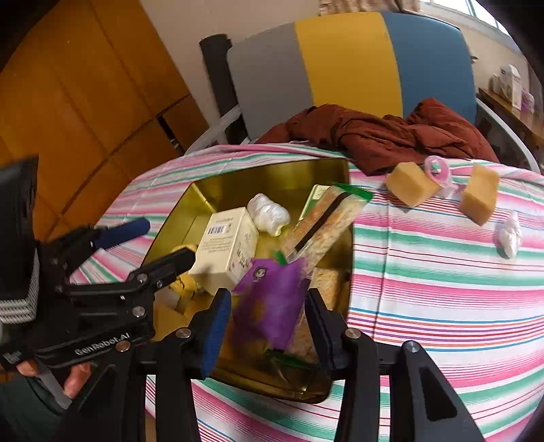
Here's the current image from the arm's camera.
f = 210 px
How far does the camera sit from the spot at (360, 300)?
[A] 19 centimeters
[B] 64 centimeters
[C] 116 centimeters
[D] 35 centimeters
[A]

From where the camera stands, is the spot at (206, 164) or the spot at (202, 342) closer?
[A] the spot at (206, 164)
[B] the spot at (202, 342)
[B]

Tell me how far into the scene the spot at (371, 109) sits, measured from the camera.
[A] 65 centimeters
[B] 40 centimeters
[A]

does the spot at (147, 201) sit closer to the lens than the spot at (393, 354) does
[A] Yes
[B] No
[B]

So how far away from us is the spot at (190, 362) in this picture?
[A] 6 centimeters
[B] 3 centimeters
[A]

